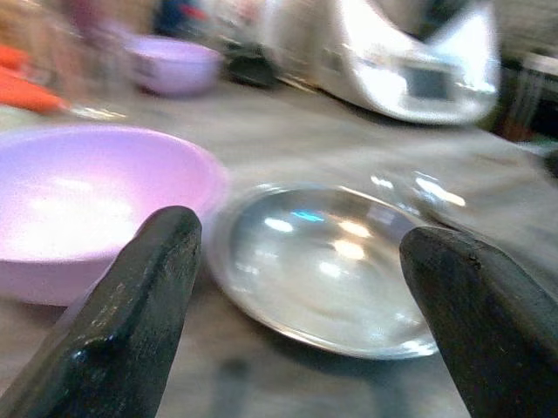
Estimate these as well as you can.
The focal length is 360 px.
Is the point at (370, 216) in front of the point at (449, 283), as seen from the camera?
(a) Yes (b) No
(b) No
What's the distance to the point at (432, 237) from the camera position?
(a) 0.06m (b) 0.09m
(b) 0.09m
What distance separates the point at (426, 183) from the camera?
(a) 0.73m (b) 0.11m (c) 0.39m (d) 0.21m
(c) 0.39m
